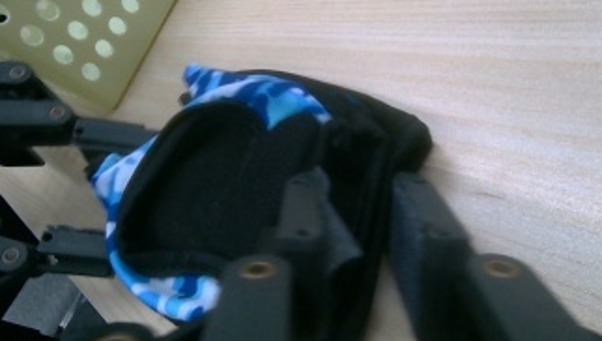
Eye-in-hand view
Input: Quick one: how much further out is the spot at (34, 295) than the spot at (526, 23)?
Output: 143.0 centimetres.
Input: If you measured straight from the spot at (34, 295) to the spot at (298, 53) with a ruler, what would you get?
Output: 177.4 centimetres.
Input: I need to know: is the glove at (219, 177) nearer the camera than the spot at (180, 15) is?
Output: Yes.
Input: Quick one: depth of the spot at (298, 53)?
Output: 16.8 centimetres.
